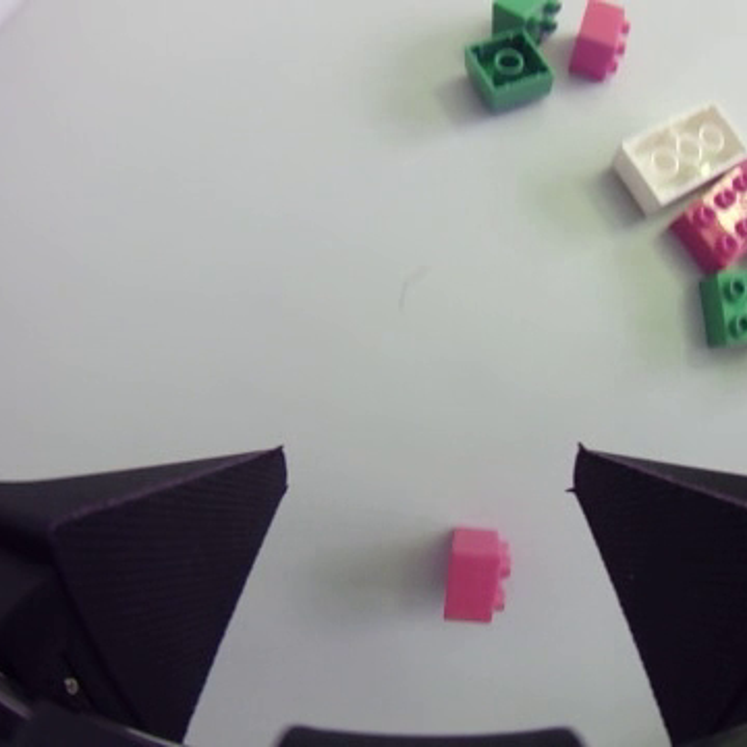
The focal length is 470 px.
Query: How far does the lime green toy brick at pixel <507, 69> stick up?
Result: ~0.023 meters.
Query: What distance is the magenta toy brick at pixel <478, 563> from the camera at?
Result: ~0.162 meters.
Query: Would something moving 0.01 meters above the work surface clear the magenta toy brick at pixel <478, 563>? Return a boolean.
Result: False
